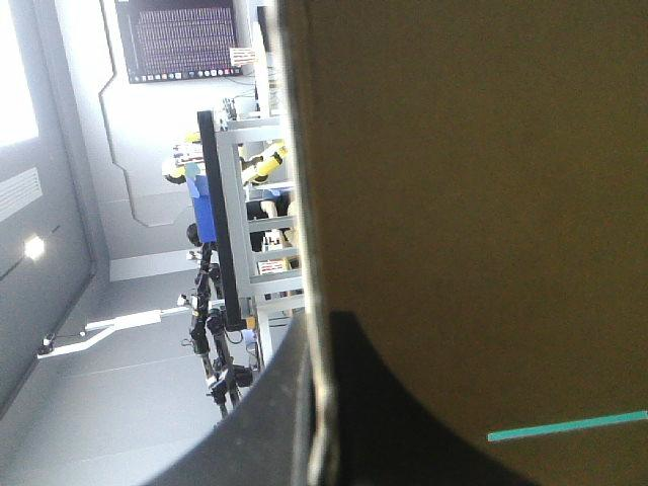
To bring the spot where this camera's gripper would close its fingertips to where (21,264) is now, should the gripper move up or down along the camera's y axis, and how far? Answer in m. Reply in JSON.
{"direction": "down", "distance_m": 0.339}

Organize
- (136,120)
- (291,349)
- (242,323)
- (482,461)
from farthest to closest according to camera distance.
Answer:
(136,120) > (242,323) > (291,349) > (482,461)

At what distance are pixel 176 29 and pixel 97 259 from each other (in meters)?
2.373

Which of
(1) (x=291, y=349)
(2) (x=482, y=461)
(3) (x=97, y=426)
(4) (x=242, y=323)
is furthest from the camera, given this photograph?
(3) (x=97, y=426)

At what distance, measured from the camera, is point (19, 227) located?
13.122ft

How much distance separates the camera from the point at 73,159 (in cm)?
471.6

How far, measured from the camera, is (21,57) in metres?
4.058

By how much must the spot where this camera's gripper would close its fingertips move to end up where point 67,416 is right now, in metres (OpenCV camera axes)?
(-1.871, 1.440, 3.624)

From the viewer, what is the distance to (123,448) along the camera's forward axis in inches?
137.32

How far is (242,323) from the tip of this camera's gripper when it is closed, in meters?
2.118

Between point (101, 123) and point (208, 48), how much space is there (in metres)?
1.222

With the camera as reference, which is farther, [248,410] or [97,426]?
[97,426]

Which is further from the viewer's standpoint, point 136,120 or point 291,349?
point 136,120

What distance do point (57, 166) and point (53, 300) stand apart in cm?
119.5

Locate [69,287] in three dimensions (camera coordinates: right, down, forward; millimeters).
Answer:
(-2352, 649, 4740)

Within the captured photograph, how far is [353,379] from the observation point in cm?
8.6

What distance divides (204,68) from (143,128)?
0.822 meters

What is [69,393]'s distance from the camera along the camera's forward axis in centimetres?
396.2

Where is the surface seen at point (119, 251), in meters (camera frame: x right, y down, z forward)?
(-2.037, 0.342, 5.126)

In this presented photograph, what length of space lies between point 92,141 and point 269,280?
3.296 m

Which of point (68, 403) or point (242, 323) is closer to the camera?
point (242, 323)

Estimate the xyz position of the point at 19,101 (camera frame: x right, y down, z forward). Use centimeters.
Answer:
(-238.9, -92.7, 402.7)

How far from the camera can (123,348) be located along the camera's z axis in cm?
446.8

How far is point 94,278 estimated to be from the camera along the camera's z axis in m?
5.071

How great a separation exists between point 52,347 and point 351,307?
9.180 feet

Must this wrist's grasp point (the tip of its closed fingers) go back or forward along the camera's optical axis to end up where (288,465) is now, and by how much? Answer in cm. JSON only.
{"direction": "back", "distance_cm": 5.8}

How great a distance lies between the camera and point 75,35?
4.458 metres
